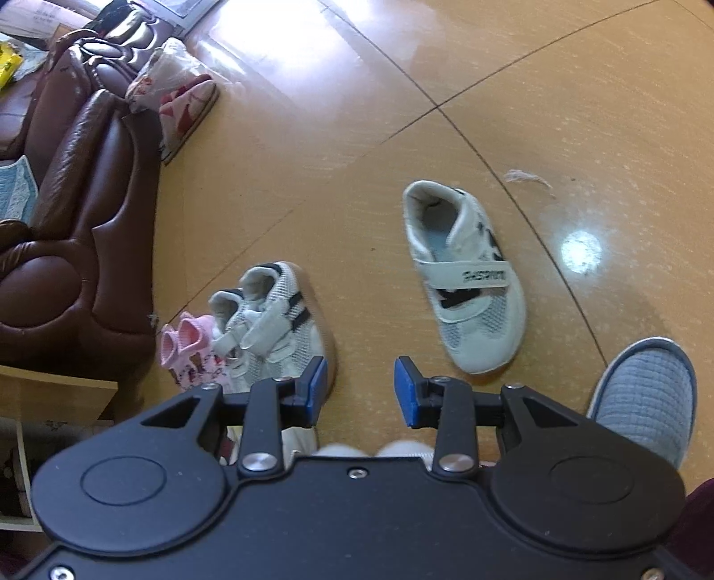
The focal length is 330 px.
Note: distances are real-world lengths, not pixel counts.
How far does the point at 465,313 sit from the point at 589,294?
10.2 cm

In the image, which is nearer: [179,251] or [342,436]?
[342,436]

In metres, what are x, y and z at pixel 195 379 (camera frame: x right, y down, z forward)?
(-0.219, 0.117, 0.386)

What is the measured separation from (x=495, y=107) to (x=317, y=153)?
230 mm

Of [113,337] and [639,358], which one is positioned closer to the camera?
[639,358]

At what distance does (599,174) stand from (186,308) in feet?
1.94

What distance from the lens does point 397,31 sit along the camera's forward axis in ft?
1.27

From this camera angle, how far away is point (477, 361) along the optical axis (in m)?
0.23

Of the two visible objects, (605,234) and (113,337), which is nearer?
(605,234)

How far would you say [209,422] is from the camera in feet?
0.23

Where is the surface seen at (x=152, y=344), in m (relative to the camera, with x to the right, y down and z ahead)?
(-0.409, 0.105, 0.550)

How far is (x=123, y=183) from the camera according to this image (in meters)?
0.63

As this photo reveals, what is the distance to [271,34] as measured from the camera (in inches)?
24.61

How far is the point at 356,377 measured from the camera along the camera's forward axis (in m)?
0.31

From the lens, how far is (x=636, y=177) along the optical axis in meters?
0.20

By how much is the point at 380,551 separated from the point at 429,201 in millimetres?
249

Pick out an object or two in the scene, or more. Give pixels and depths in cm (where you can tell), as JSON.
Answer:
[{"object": "strap sneaker", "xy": [469, 280], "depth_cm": 22.5}, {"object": "brown leather sofa", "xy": [67, 222]}, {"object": "wooden shelf", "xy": [45, 396]}, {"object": "slipper", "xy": [643, 396]}]

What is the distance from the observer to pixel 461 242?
0.755ft
